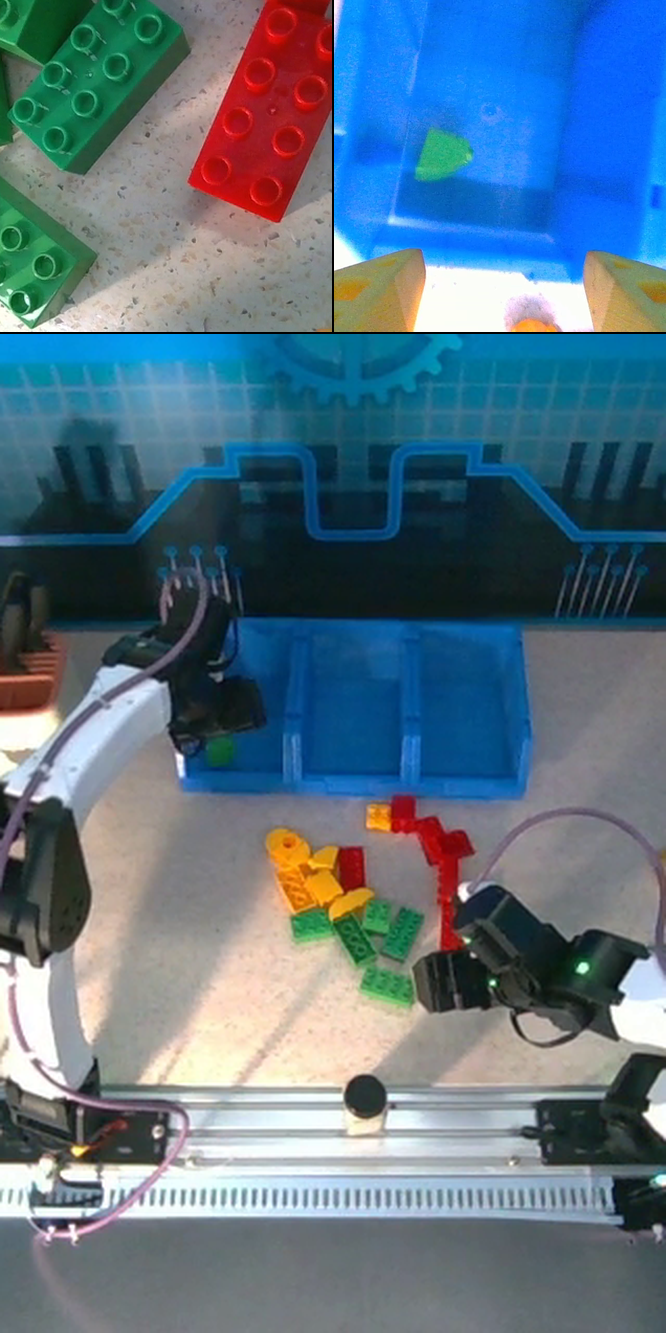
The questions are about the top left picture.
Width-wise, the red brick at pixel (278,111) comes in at 3.1 centimetres.
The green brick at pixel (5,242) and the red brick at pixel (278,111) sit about 10.1 centimetres from each other.
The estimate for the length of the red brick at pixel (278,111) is 6.2 centimetres.
